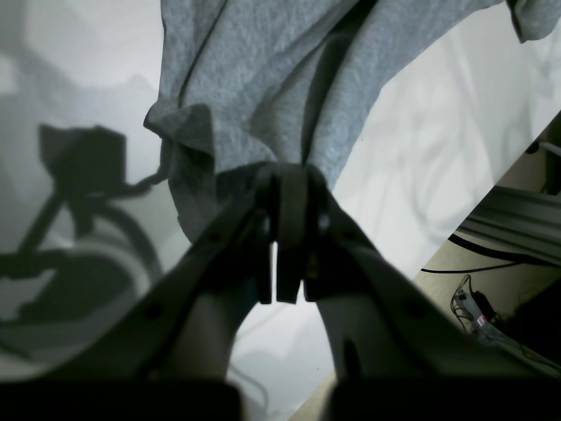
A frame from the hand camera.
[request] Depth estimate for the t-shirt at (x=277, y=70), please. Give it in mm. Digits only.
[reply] 238
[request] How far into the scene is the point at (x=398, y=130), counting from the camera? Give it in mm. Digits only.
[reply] 320
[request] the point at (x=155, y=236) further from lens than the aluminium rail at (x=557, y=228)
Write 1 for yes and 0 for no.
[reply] 0
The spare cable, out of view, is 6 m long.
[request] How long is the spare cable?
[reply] 6 m
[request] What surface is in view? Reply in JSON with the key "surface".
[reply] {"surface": "white tabletop"}
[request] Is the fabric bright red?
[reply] No, it's grey.
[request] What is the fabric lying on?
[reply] A white surface.
